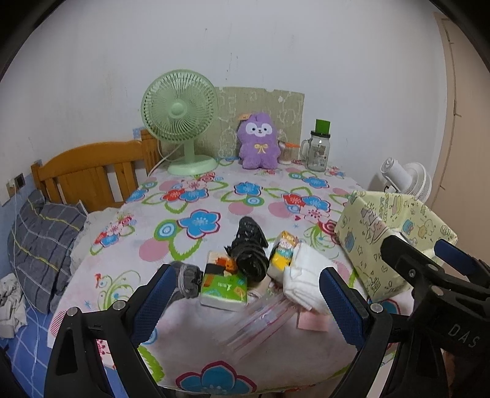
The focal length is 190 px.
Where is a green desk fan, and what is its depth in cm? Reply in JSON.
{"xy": [180, 122], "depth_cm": 43.5}
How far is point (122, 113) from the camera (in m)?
0.559
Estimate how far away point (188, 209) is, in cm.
39.5
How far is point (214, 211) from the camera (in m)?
0.390
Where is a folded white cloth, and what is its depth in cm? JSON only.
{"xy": [303, 275], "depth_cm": 19.2}
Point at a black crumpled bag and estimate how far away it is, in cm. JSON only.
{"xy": [249, 253], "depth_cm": 20.0}
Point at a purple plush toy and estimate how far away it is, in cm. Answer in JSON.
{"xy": [259, 140], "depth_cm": 58.3}
